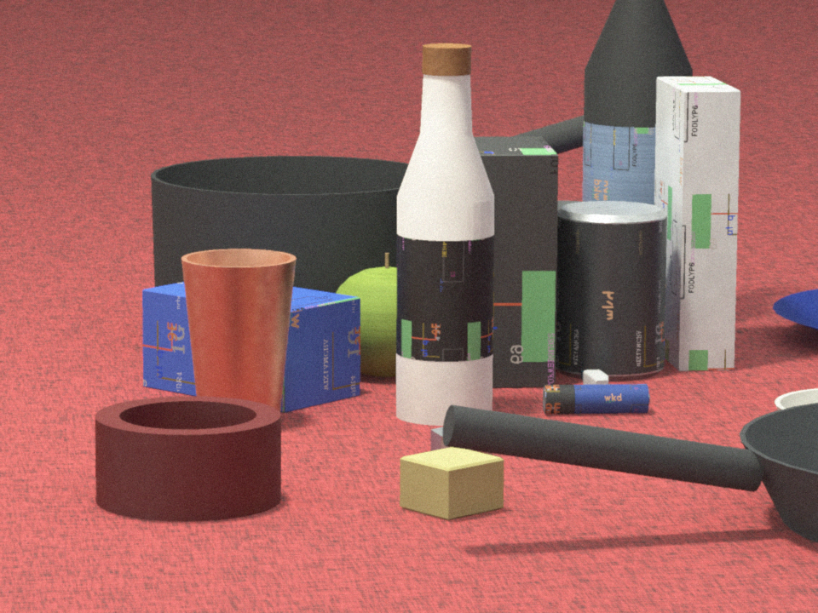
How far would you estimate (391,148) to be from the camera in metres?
3.332

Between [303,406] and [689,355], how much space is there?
0.930 feet

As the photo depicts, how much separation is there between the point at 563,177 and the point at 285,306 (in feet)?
3.792

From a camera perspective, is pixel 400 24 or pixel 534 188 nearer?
pixel 534 188

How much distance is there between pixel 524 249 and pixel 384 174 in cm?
26.7

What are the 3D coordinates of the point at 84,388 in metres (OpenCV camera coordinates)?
(-0.210, 0.053, 2.135)

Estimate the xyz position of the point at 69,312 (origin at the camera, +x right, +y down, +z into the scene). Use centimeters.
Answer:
(-24.7, 0.5, 240.5)

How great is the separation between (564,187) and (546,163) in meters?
0.944

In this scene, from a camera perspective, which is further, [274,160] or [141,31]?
[141,31]

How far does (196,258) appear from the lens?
6.648ft

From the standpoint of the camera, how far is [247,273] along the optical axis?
1.977 m

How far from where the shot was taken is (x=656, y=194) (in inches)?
88.99

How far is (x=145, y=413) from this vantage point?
1.854 meters

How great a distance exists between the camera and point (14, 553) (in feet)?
5.622

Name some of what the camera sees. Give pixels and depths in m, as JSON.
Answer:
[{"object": "bottle", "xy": [445, 253], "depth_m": 2.010}, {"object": "battery", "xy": [596, 398], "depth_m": 2.057}]

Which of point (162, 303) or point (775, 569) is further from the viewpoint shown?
point (162, 303)

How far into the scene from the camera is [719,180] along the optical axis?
2.181 m

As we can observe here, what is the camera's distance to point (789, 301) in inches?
92.65
